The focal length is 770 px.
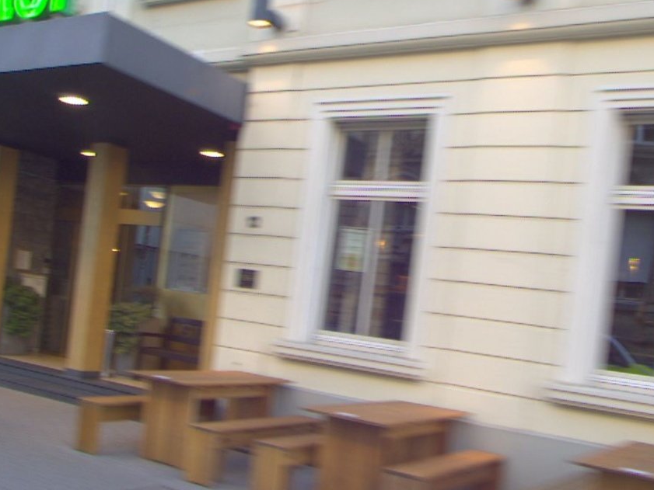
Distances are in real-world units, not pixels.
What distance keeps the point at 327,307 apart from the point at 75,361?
388 cm

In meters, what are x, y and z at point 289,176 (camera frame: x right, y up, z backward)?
(-0.38, 0.67, -8.19)

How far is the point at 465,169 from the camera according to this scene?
6989 mm

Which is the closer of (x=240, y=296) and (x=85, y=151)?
(x=240, y=296)

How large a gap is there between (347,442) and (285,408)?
209cm

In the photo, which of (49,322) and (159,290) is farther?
(49,322)

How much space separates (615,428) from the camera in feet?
19.4

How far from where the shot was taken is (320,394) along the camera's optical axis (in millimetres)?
7549

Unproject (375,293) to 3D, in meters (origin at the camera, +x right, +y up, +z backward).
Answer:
(0.51, -0.48, -7.90)

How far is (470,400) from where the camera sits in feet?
21.8

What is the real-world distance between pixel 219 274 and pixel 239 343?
0.97 metres

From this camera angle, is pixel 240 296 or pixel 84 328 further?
pixel 84 328

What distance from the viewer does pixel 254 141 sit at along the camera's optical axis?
336 inches

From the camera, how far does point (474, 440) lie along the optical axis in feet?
21.4

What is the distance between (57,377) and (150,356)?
1.21 meters

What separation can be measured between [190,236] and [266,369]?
11.9 feet

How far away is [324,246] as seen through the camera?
8026 millimetres

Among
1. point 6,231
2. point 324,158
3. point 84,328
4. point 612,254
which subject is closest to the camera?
point 612,254

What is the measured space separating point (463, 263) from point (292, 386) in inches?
86.5

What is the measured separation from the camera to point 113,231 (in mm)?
10388

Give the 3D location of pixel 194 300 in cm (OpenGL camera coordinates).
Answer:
(-189, -79, -1114)

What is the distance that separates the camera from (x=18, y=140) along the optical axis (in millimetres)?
11525

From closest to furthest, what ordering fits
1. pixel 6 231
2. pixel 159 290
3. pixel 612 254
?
pixel 612 254 → pixel 159 290 → pixel 6 231
